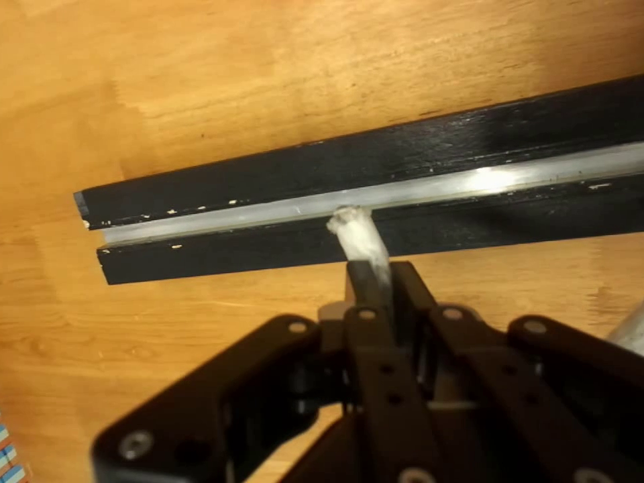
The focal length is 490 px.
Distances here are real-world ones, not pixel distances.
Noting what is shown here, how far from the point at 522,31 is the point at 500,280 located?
143 mm

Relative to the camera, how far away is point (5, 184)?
0.415 meters

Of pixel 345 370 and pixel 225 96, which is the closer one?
pixel 345 370

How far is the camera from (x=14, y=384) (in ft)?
1.657

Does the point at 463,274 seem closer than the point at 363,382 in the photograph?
No

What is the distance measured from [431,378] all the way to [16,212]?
421 millimetres

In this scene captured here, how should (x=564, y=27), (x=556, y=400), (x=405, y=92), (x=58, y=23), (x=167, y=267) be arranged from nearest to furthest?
(x=556, y=400) → (x=564, y=27) → (x=405, y=92) → (x=167, y=267) → (x=58, y=23)

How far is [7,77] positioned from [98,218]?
16.2 centimetres

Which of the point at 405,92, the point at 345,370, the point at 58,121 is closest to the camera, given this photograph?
the point at 345,370

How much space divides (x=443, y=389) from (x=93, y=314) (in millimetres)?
393

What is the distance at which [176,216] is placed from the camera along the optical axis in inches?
11.78

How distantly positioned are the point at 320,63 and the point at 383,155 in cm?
8.8

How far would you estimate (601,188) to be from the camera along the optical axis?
0.753ft

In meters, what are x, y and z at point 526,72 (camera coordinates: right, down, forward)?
(0.109, -0.091, 0.271)

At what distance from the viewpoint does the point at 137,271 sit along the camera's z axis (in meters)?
0.327

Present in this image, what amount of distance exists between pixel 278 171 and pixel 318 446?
200mm

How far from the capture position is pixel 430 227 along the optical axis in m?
0.259

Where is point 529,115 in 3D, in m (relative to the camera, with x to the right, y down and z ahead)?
(0.093, -0.057, 0.227)

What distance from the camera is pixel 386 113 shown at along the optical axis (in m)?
0.300

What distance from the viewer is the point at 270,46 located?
30.7 cm

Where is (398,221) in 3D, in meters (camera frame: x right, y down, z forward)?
(0.040, -0.011, 0.263)

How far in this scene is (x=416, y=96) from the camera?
29.2cm

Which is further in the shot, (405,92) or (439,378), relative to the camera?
(405,92)
